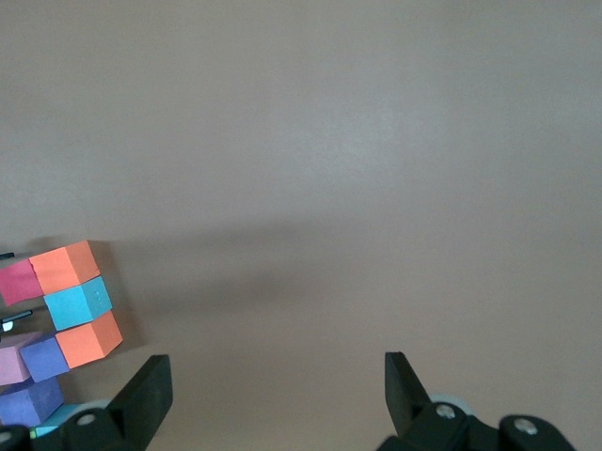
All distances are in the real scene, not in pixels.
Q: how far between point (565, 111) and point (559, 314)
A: ~339 mm.
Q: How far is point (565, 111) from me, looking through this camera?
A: ~576 mm.
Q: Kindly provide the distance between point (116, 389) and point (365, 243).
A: ~503 mm.
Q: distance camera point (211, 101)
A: ~572 mm.
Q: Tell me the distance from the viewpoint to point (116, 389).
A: ~633 mm.
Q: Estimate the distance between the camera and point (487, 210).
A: ~597 mm.
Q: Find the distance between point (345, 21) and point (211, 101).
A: ~243 mm.
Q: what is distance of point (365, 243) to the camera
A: ~602 mm.
